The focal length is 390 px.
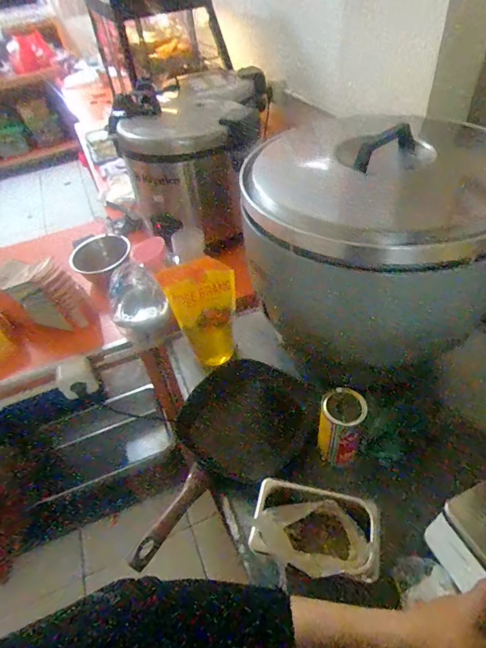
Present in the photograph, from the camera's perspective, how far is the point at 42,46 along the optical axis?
2.148 meters

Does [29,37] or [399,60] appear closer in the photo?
[399,60]

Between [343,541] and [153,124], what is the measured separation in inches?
41.50

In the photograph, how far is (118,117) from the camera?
3.382 ft

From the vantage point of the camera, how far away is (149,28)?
1288 mm

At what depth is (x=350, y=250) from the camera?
64.9 centimetres

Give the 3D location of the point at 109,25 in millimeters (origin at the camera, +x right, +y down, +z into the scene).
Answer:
(-519, -1158, 1532)

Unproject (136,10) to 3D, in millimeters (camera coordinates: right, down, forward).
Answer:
(-333, -983, 1236)

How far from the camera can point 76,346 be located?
1.062 m

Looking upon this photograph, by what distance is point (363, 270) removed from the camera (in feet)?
2.150

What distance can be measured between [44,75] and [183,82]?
1508mm

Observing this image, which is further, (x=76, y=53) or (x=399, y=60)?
(x=76, y=53)

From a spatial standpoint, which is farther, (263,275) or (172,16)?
(172,16)

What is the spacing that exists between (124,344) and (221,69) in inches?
41.90

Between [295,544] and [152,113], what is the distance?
1074 millimetres

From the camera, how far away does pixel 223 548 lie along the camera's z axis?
621 mm

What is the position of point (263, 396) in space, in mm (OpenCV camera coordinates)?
(39, 136, 736)

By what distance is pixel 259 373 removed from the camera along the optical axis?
759 millimetres

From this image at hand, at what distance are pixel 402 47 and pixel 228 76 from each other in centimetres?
72.8

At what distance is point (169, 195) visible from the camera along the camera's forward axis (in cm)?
102.3

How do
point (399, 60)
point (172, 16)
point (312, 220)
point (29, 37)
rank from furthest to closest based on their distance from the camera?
point (29, 37), point (172, 16), point (399, 60), point (312, 220)

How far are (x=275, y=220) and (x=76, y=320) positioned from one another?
633mm

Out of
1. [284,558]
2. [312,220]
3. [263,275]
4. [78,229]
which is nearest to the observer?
[284,558]
